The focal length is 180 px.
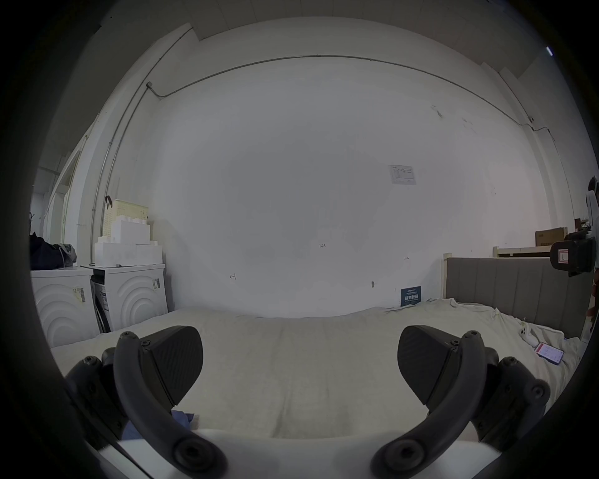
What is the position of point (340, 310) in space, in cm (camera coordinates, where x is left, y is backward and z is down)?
(-27.5, -111.4, 47.8)

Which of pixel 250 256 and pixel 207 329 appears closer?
pixel 207 329

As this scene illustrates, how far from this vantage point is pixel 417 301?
107.5 centimetres

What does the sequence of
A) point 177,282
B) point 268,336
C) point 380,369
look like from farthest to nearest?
1. point 177,282
2. point 268,336
3. point 380,369

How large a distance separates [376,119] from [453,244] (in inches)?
47.96

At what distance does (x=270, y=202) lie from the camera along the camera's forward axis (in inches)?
47.66

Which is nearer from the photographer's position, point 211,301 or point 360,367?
point 360,367

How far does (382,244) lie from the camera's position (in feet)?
3.716

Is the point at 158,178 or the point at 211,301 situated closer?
the point at 211,301

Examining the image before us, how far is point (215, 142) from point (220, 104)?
512 millimetres

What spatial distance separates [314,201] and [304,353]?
921 millimetres

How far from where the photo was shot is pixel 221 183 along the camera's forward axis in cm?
125.4

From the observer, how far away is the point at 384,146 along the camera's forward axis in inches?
46.25

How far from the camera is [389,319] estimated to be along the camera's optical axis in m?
0.855

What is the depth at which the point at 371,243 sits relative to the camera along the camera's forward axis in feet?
3.737

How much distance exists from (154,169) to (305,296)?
1923mm

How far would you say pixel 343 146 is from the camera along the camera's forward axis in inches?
47.30

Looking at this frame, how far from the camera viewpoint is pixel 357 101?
1221 millimetres

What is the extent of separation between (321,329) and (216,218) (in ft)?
3.437

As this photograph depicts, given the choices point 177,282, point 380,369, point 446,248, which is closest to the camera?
point 380,369

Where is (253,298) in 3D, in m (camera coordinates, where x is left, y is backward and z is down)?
(0.322, -1.164, 0.411)

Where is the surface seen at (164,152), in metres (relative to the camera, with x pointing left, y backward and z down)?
(1.413, -1.341, -0.913)

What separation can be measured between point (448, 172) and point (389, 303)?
4.062 ft
